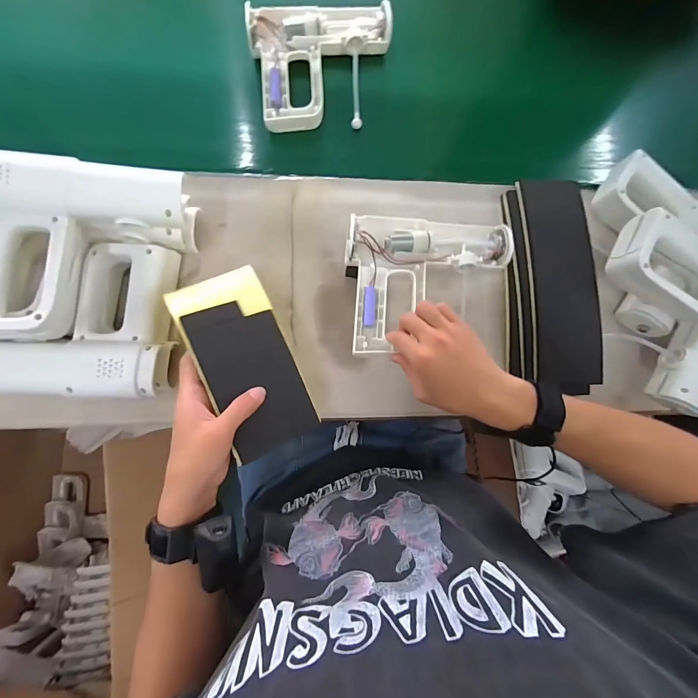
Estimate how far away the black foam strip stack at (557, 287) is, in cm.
48.6
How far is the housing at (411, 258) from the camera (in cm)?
43.0
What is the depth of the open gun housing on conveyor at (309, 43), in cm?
50.4
